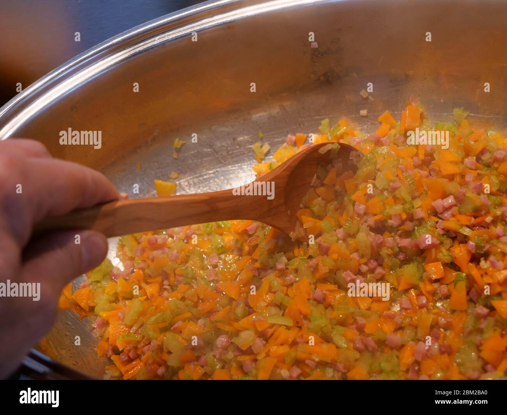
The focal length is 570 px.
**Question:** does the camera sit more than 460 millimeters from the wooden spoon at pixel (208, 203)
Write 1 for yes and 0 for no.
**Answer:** 0

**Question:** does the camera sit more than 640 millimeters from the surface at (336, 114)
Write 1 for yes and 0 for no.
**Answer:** 0

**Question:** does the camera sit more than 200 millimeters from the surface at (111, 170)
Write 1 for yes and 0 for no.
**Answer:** 1

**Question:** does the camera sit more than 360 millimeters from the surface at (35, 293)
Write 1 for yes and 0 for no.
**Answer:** 0

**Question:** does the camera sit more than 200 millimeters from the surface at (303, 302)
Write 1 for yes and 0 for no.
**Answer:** 1

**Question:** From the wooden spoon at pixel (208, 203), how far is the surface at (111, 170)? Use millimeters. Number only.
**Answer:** 138

